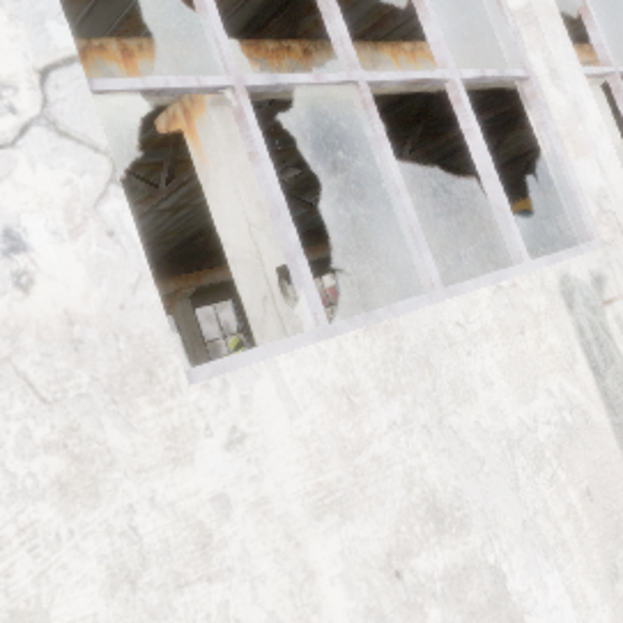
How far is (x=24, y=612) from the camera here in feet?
6.83

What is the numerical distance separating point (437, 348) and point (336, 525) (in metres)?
1.12

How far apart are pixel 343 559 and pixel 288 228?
4.91 ft

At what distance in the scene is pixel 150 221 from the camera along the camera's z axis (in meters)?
19.8

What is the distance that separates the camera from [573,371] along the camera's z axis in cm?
452

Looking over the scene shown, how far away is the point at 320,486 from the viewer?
3.02m

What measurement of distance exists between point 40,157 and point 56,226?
0.27m

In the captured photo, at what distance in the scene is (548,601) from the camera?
3798 millimetres

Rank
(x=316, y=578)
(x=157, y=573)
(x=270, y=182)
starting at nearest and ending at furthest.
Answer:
(x=157, y=573) < (x=316, y=578) < (x=270, y=182)

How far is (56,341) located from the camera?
2388 millimetres

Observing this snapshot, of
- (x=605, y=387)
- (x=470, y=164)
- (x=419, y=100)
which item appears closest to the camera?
(x=605, y=387)

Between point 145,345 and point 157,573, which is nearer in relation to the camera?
point 157,573

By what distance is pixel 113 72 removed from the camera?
6.54 metres

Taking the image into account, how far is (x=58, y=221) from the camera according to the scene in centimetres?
252

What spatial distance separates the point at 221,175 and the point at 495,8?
9.36ft

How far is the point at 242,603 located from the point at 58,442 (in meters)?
0.90

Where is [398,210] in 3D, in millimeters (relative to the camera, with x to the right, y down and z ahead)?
(439, -551, 4204)

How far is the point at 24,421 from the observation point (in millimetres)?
2237

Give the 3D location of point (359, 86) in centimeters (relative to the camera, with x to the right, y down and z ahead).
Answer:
(23, -124, 421)

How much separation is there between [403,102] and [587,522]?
14.5 metres

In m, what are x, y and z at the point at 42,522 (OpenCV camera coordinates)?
(-0.85, 0.67, 2.19)

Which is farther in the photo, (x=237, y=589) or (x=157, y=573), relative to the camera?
(x=237, y=589)

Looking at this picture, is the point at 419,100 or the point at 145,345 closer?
the point at 145,345
